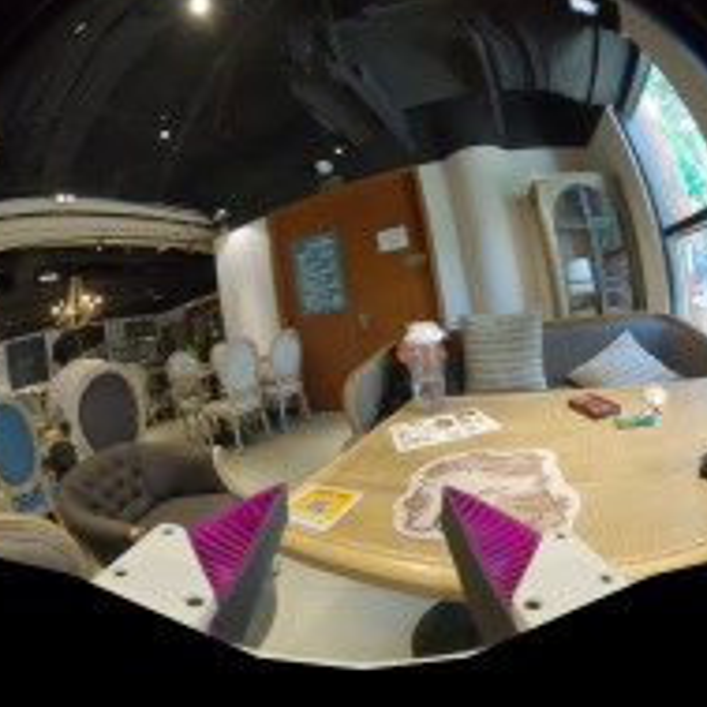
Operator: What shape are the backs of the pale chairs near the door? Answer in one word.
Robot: oval
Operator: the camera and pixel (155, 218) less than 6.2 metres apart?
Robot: Yes
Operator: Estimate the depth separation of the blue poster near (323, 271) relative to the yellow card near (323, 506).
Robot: About 3.07 metres
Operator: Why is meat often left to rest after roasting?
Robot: Resting helps the meat hold on to its juices when it is cut.
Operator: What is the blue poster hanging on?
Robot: the brown door
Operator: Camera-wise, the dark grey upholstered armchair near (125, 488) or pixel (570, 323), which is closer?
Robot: The dark grey upholstered armchair near (125, 488)
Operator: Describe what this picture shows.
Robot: A gripper with two purple-lined fingers is held in front of a wooden table in a café-like room with chairs, cushions, a door and a glass-fronted cabinet.
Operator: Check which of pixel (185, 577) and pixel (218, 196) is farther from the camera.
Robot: Pixel (218, 196)
